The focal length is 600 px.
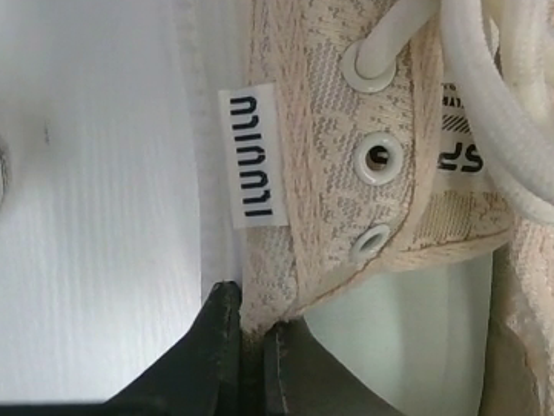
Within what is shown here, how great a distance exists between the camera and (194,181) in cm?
25.0

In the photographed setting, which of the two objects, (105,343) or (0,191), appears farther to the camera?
(105,343)

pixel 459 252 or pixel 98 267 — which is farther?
pixel 98 267

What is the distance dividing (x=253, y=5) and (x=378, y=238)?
1.88 inches

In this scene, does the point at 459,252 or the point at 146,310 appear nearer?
the point at 459,252

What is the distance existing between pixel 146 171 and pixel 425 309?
14.1 cm

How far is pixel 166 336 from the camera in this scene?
0.260 m

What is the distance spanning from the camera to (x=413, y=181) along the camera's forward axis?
0.363ft

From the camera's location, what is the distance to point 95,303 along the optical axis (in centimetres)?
24.9

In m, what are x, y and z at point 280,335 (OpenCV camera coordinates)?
(0.000, 0.023, 0.106)

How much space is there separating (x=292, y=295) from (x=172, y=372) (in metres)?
0.031

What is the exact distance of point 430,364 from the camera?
144 mm

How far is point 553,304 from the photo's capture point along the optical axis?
124mm

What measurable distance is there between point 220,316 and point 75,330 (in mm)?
155

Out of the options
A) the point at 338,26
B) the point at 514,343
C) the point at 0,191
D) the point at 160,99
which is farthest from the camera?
the point at 160,99

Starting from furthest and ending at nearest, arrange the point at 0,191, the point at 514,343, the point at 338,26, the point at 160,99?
the point at 160,99
the point at 0,191
the point at 514,343
the point at 338,26

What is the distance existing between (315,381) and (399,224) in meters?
0.038

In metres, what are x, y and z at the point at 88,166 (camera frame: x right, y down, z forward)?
(-0.076, -0.017, 0.238)

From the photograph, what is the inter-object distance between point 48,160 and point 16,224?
0.029m

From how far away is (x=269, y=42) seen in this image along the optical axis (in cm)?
10.7

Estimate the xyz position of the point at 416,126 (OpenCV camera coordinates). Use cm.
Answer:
(2.5, -1.4, 10.9)

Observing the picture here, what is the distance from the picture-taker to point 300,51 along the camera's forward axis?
107 mm

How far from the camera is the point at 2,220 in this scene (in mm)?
234
